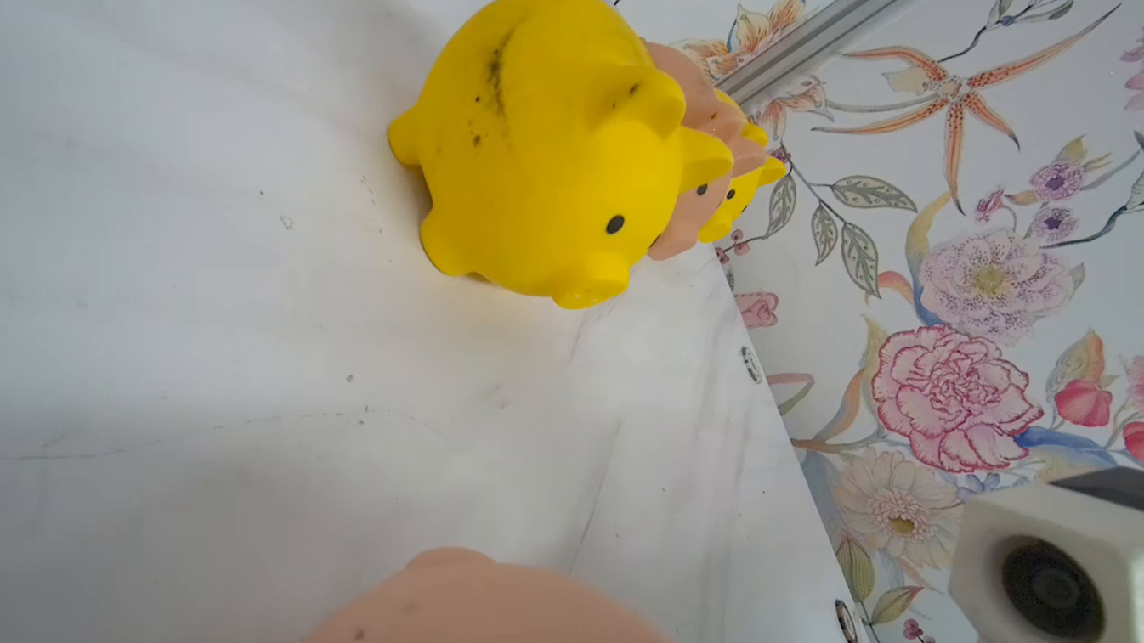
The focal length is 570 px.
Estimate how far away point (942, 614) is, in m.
0.615
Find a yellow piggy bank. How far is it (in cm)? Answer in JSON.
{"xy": [557, 155], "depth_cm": 19.0}
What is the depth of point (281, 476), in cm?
15.2
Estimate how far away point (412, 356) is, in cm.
20.9
